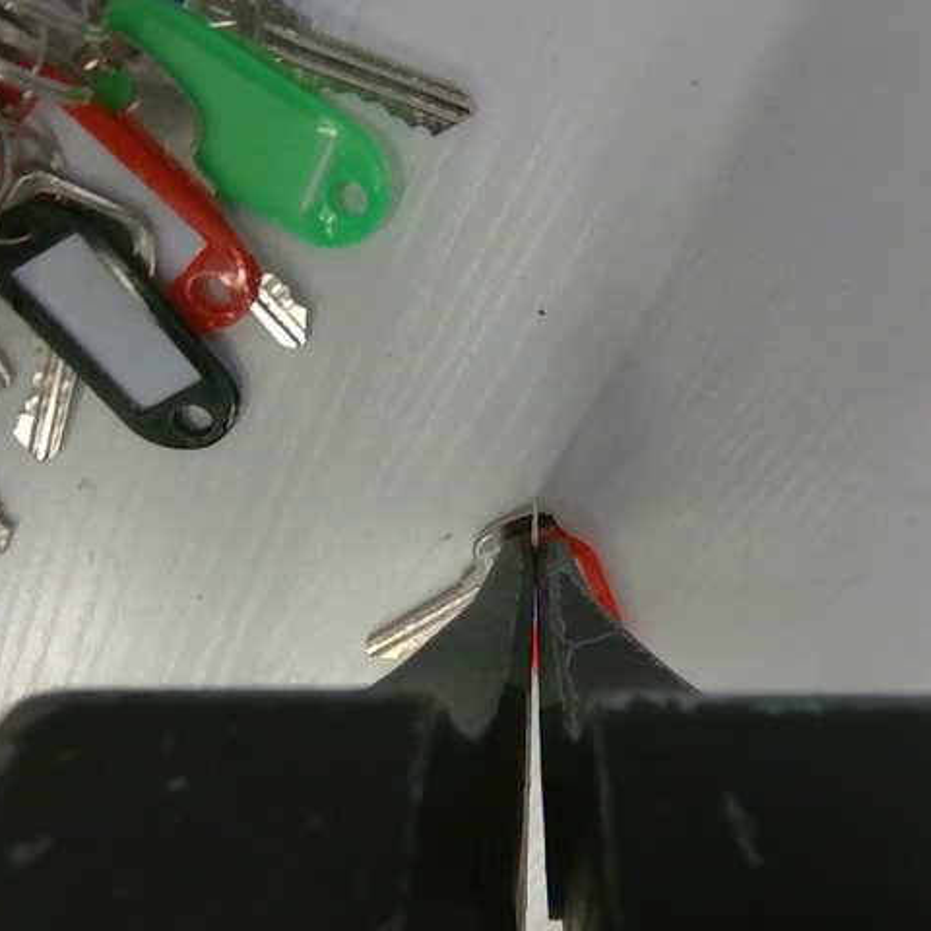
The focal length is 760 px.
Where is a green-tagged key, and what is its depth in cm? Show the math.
Pixel: (282, 154)
Opposite edges: (202, 169), (279, 67)
Apparent size = sqrt((279 - 202)**2 + (169 - 67)**2) = 128 px
True size ~ 2.1 cm
Distance from the camera = focal length * true size / apparent size = 760 * 2.1 / 128 = 12.5 cm
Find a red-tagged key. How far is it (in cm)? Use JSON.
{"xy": [208, 272], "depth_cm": 12.7}
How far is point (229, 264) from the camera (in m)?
0.13
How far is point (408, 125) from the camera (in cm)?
12.3
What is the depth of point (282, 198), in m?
0.12
